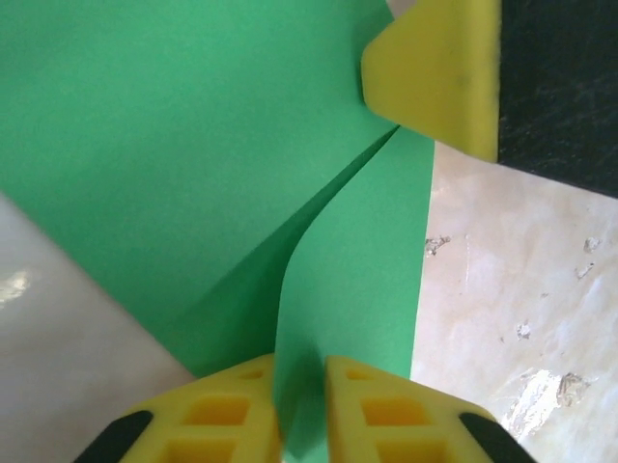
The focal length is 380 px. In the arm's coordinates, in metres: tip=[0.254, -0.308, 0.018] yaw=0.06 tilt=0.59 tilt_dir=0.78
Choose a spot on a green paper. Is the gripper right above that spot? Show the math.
Green paper: at (352, 274)
Going straight down, the gripper lands at: (306, 373)
Gap right in the image ≈ 0.013 m
Gap up in the image ≈ 0.023 m
Image right, in the arm's axes = (cos(yaw), sin(yaw)) = (cos(0.06), sin(0.06)) = (0.998, 0.060)
Image up, in the arm's axes = (-sin(yaw), cos(yaw)) = (-0.060, 0.998)
Move = gap right × image right + gap up × image up = 0.013 × (0.998, 0.060) + 0.023 × (-0.060, 0.998) = (0.012, 0.024) m
Target = tip + move = (0.254, -0.308) + (0.012, 0.024) = (0.266, -0.284) m
Distance to move = √(0.012² + 0.024²) = 0.027 m
Lined up (within 0.02 m)? 0.027 ≥ 0.02, so no
